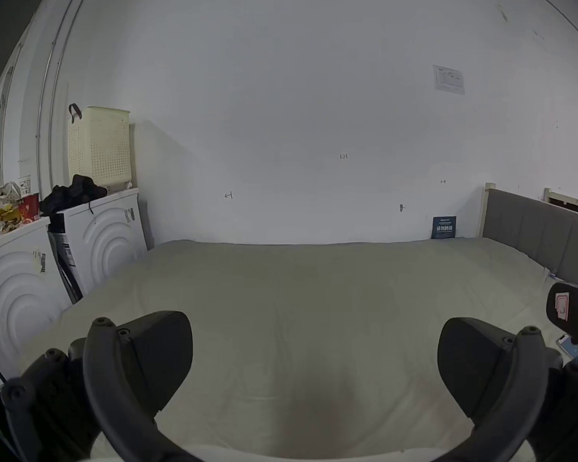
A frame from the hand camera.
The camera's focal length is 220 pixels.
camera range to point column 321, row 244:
116 cm
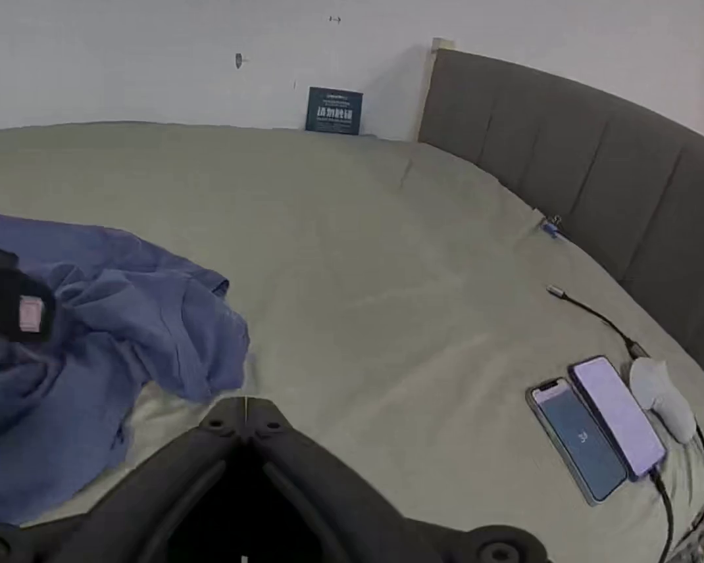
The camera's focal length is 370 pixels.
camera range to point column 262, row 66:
92 cm
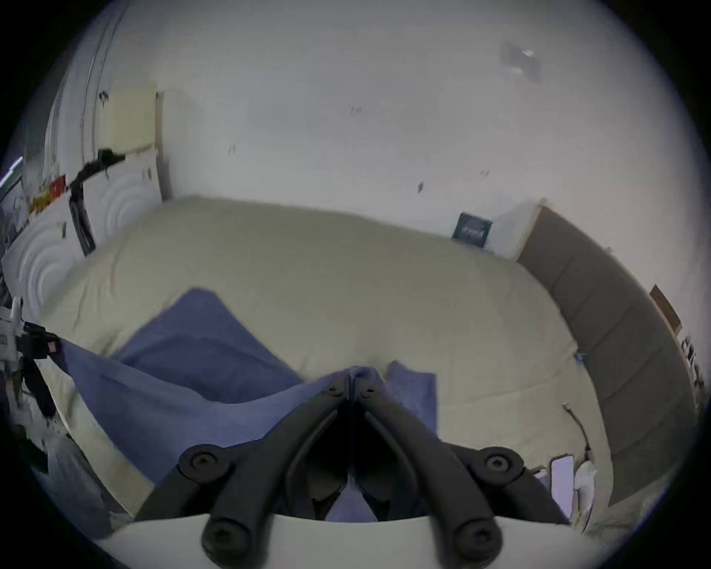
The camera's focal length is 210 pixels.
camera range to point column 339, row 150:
81 cm
